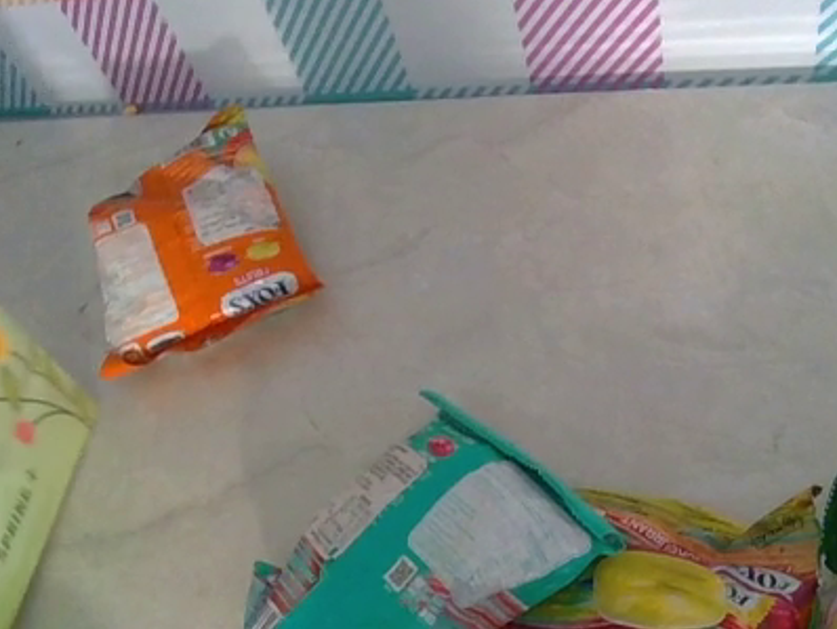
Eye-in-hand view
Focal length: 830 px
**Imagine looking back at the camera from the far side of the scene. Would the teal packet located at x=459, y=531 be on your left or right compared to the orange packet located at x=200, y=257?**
left

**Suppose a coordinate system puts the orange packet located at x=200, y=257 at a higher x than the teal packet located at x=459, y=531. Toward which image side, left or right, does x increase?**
left

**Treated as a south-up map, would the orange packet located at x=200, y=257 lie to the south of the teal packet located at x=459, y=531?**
yes

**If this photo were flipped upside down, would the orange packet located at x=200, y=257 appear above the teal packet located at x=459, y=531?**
no

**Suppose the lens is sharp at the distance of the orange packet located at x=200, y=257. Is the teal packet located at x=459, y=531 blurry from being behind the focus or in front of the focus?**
in front of the focus

